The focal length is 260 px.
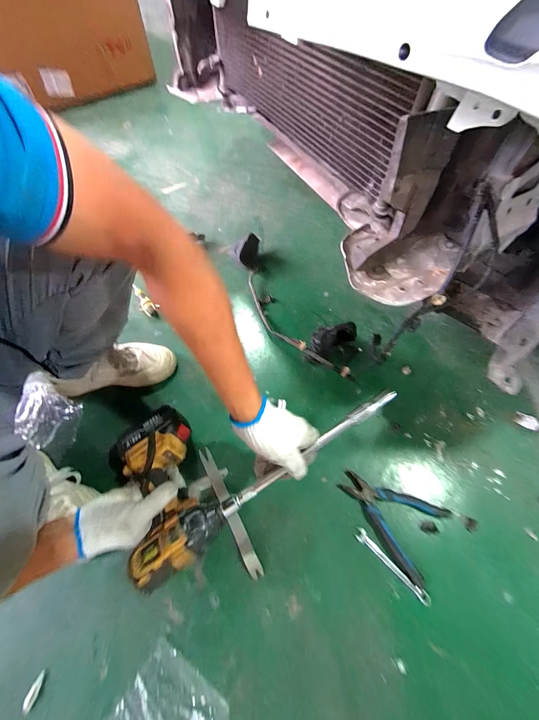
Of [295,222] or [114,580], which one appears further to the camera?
[295,222]

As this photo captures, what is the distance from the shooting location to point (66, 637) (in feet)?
1.291

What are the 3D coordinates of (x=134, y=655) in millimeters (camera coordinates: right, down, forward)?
(-199, 438, 380)

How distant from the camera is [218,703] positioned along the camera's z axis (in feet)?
1.111

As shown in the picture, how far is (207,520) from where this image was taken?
0.342 metres

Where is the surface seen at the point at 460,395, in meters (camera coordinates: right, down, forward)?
(0.436, 0.081, 0.586)

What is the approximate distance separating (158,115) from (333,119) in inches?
50.01

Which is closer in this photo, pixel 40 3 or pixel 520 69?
pixel 520 69

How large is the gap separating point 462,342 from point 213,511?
69.0 cm

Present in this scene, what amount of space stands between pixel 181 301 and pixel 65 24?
1942mm

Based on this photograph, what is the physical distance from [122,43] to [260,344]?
69.45 inches

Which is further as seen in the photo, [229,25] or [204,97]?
[204,97]

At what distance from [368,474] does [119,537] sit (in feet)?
1.404

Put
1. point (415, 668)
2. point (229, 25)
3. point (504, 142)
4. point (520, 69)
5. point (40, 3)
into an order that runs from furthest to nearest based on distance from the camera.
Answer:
point (40, 3)
point (229, 25)
point (415, 668)
point (504, 142)
point (520, 69)

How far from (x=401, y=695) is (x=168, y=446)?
0.497 m

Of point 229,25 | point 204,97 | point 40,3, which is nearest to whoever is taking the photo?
point 229,25

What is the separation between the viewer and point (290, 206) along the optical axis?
0.961 m

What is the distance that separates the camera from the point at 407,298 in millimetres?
389

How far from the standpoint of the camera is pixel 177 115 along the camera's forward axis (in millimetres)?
1262

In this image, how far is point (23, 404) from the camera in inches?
21.97

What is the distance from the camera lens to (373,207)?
1.504 feet

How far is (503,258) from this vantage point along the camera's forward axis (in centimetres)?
58.1

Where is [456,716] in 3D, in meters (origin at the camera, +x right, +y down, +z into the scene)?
(0.262, 0.499, 0.359)
